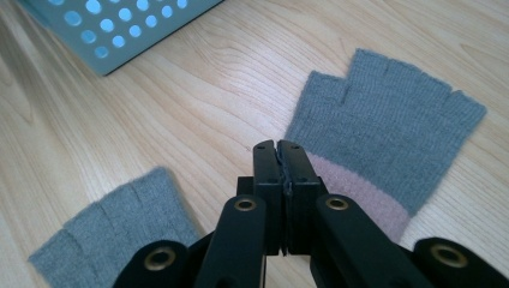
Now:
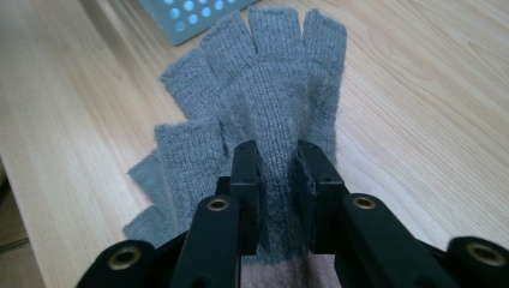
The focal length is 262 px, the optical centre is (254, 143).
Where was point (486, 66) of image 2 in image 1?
[486, 72]
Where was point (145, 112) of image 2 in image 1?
[62, 166]
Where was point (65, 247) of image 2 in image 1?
out of view
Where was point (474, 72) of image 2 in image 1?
[473, 80]
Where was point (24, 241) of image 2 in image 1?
out of view
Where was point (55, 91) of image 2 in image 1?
out of view
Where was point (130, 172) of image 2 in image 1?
[32, 259]
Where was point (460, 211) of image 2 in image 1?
hidden
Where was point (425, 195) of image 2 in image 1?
hidden
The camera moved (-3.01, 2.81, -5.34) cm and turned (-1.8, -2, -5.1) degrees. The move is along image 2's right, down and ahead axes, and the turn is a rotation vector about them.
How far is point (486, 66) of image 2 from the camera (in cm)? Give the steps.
Match in image 1: (486, 72)
Lens distortion: small
Without the rotation = (486, 72) rotated by (1.8, 2, 5.1) degrees = (511, 83)
Parallax in x = 511 − 486 = 25 px
Pixels from centre = 511 − 254 = 257 px
Depth = (focal length × move right − pixels from centre × move ahead) ÷ parallax = (262 × (-3.01) − 257 × (-5.34)) ÷ 25 = (-788.62 − (-1372.38)) ÷ 25 = 583.76 ÷ 25 = 23.4 cm
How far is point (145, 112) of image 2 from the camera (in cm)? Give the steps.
Match in image 1: (62, 166)
Lens distortion: small
Without the rotation = (62, 166) rotated by (1.8, 2, 5.1) degrees = (75, 141)
Parallax in x = 75 − 145 = -70 px
Pixels from centre = 75 − 254 = -179 px
Depth = (focal length × move right − pixels from centre × move ahead) ÷ parallax = (262 × (-3.01) − (-179) × (-5.34)) ÷ (-70) = (-788.62 − 955.86) ÷ (-70) = -1744.48 ÷ (-70) = 24.9 cm
